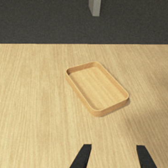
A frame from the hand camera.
Depth of the spot at pixel x=12, y=32 from the viewer? 184.0 centimeters
i need the depth for the tray at pixel x=96, y=88 41.7 centimeters
Now find how far the tray at pixel x=96, y=88 is from the spot at pixel x=12, y=32. 167.4 centimeters
